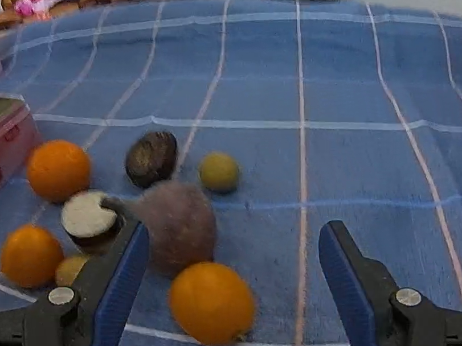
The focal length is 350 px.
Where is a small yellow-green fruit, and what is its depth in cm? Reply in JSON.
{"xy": [220, 174], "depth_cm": 21.9}
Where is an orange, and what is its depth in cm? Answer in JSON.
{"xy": [210, 300], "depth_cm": 13.4}
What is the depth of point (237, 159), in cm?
25.6
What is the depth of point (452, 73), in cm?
34.1
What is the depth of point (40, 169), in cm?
21.2
